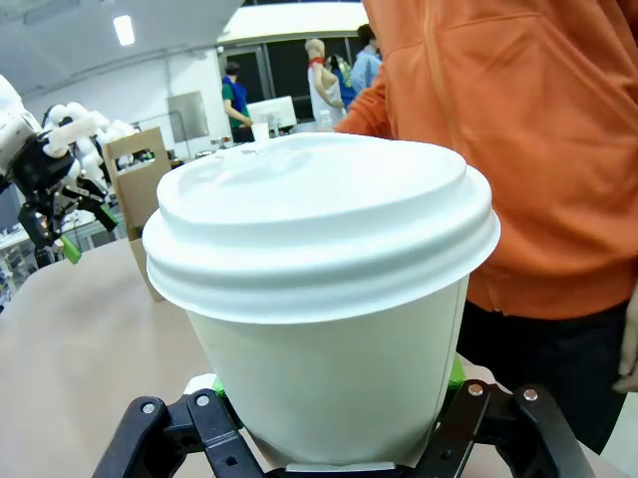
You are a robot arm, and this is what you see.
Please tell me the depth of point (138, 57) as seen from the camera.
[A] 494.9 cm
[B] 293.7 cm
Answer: [A]
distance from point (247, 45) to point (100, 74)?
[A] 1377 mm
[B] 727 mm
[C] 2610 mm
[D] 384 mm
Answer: [C]
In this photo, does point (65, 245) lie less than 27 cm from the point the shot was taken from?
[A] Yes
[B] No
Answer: [B]
